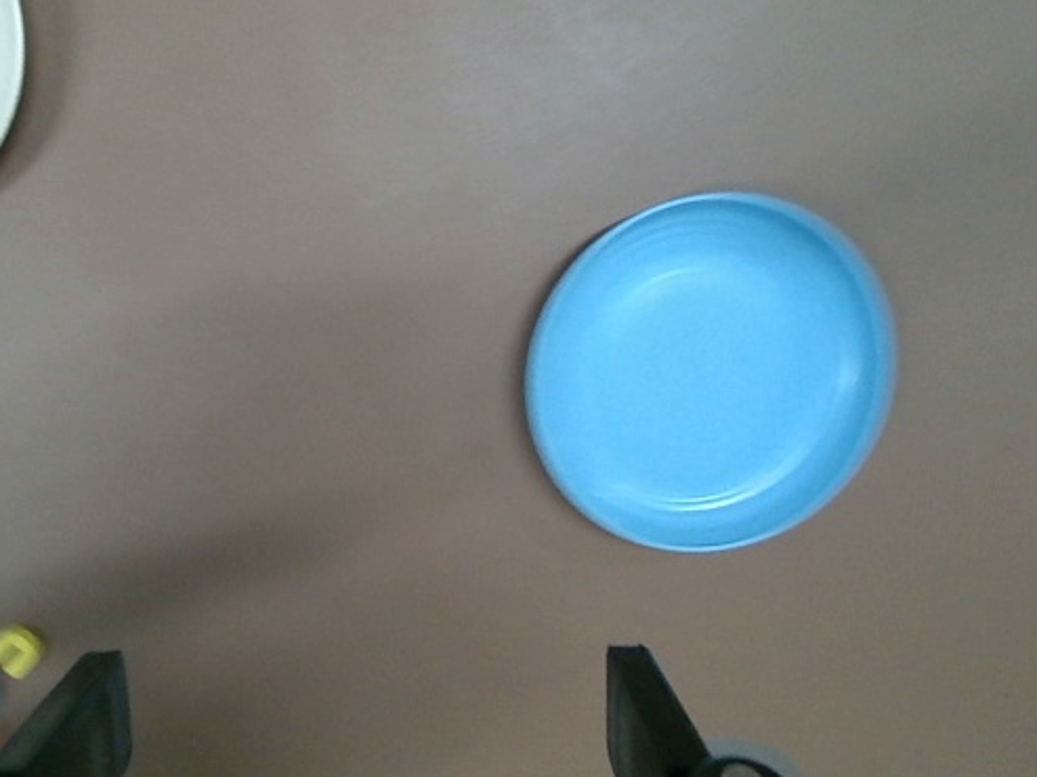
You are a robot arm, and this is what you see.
Side to side, the width of the blue plate is about 0.199 m.
